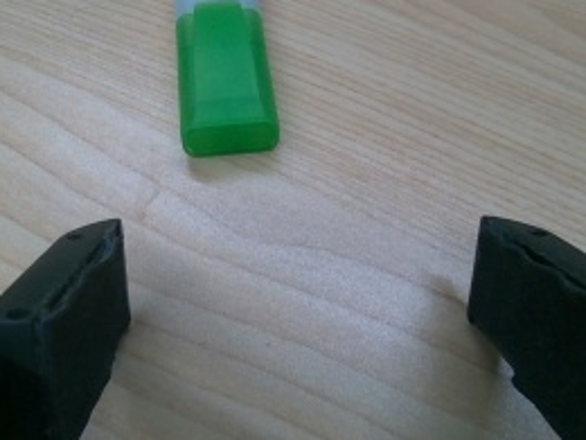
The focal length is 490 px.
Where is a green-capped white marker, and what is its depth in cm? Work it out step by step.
Location: (224, 44)
Edge pixels: (176, 50), (264, 46)
Span in the image = √((264 - 176)² + (50 - 46)²) = 88 px
Physical span ≈ 2.3 cm
Distance from the camera = focal length × physical span / span in the image = 490 × 2.3 / 88 = 12.8 cm
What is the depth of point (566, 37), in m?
0.15
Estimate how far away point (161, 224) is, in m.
0.12
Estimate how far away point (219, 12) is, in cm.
13.4
